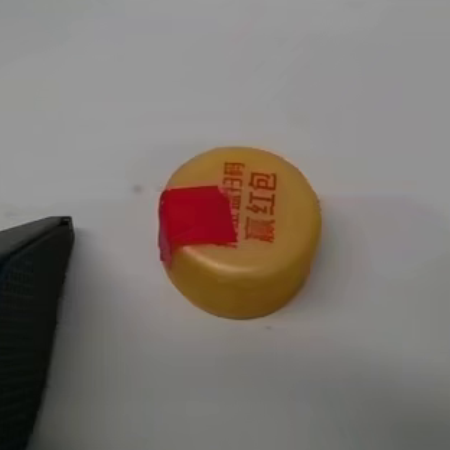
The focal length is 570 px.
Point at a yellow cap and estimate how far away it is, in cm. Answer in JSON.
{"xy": [244, 280], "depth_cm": 9.2}
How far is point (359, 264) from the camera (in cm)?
10.8
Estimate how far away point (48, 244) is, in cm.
8.7
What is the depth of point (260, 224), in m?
0.095
